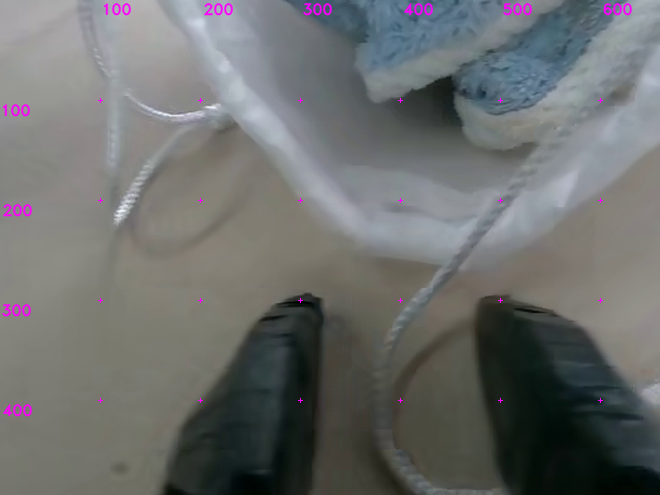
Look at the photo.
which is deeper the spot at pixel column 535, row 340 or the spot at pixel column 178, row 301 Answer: spot at pixel column 178, row 301
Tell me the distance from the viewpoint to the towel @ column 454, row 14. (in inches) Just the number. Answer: 4.0
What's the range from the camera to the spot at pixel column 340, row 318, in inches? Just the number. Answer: 4.1
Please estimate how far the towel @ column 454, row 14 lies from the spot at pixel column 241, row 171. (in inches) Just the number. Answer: 2.7
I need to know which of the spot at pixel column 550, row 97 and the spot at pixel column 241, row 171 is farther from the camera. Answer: spot at pixel column 241, row 171
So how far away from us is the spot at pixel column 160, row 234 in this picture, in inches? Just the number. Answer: 5.2
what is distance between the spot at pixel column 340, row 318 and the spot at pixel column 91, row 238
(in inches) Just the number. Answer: 2.9
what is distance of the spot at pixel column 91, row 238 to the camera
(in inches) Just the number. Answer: 5.3
